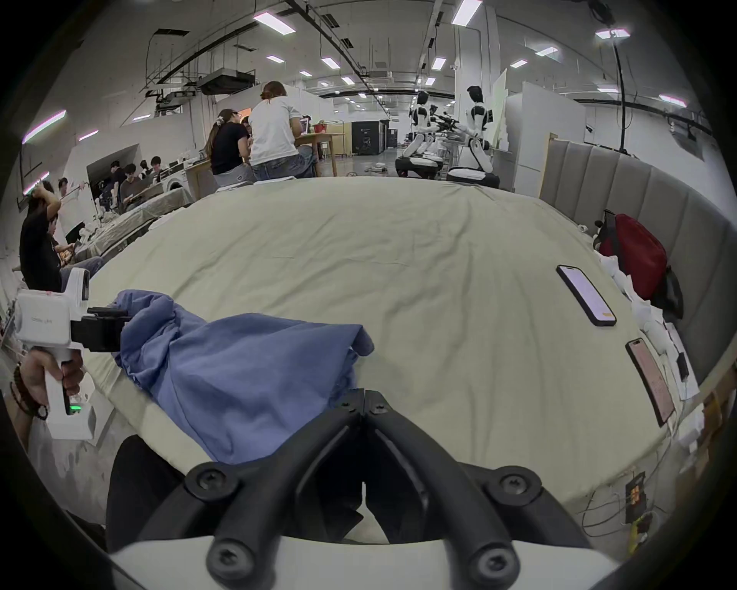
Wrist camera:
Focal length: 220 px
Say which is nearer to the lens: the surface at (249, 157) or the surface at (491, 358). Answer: the surface at (491, 358)
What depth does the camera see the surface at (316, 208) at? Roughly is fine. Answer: about 58 centimeters
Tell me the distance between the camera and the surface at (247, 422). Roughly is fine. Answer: about 12 centimeters
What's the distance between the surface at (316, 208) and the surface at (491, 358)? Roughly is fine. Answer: about 56 centimeters
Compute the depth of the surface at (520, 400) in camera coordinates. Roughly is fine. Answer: about 16 centimeters
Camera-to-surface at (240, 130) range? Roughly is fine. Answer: about 120 centimeters
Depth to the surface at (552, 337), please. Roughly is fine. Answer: about 21 centimeters
